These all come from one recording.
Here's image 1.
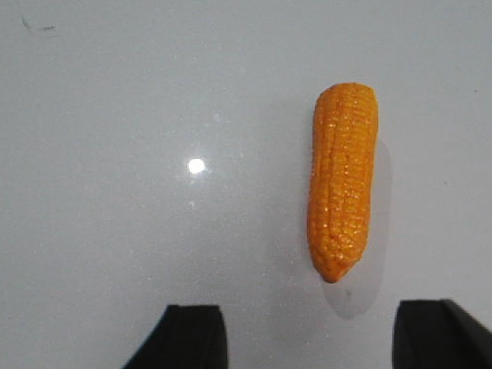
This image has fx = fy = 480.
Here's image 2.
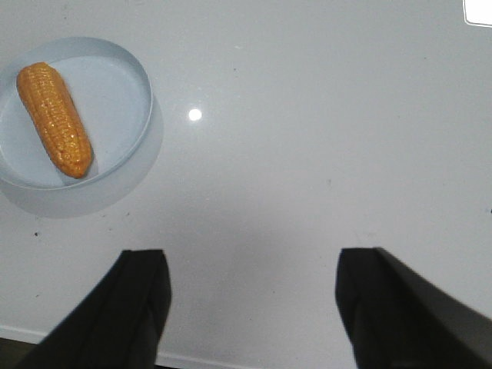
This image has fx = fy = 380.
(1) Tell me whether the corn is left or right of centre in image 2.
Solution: Left
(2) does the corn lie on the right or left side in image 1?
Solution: Right
